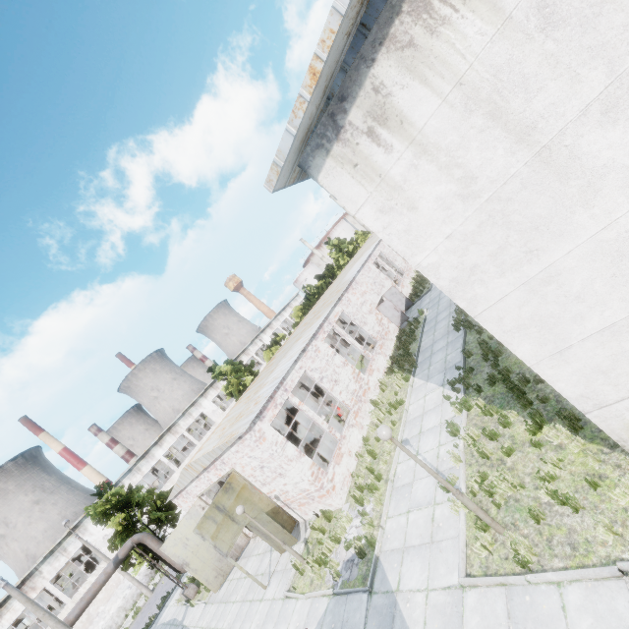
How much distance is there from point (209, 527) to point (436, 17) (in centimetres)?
1653

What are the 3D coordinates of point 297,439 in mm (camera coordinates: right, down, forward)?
(-1348, 9818, 24641)

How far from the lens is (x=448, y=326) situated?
16312 millimetres

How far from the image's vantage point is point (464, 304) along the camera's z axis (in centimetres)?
546

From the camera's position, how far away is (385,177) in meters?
4.94

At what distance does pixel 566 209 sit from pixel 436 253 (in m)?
1.73

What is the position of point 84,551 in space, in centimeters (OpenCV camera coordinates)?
(-3238, 3335, 4419)

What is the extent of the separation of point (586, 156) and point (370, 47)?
3.13 metres

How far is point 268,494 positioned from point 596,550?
12.3 m

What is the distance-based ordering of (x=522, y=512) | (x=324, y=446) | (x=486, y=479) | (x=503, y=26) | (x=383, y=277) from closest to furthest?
(x=503, y=26)
(x=522, y=512)
(x=486, y=479)
(x=324, y=446)
(x=383, y=277)

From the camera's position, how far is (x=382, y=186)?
502cm

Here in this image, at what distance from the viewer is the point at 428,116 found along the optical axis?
4.35 meters

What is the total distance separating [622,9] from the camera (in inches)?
129

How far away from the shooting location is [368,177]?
5.04 m

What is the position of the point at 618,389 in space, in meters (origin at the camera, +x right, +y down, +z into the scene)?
(5.02, 1.24, 5.19)

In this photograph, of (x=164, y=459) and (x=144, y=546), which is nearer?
(x=144, y=546)

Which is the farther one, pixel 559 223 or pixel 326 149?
pixel 326 149

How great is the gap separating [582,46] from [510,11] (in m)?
0.89

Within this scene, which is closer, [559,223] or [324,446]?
[559,223]

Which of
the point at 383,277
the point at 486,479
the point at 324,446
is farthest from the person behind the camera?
the point at 383,277

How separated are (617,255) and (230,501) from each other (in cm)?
1537

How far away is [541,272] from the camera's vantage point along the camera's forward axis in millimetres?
4777

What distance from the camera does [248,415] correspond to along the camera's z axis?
13844 mm
